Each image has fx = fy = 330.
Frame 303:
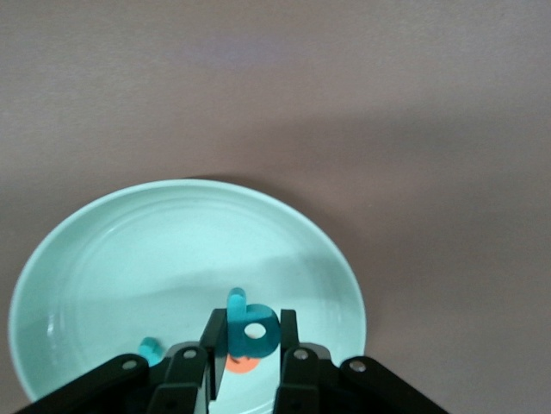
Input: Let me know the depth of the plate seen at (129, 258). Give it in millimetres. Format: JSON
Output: {"answer_mm": 194}
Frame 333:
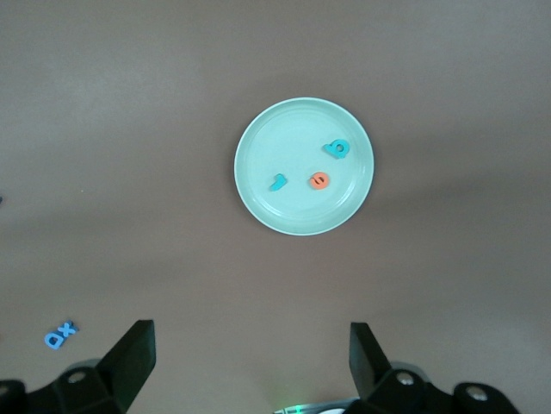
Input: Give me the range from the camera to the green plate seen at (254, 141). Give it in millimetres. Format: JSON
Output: {"answer_mm": 478}
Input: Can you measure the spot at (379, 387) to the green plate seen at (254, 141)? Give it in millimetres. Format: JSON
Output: {"answer_mm": 409}
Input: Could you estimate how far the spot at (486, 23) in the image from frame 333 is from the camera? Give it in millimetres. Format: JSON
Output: {"answer_mm": 438}
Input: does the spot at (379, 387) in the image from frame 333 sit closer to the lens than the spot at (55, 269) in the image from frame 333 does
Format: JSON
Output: {"answer": true}
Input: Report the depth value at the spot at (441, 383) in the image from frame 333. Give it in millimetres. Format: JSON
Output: {"answer_mm": 621}
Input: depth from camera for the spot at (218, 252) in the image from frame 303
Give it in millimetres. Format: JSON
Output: {"answer_mm": 198}
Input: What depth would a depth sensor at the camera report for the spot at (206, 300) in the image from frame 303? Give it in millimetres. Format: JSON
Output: {"answer_mm": 207}
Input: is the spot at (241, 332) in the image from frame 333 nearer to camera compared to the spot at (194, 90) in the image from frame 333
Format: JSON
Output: {"answer": false}
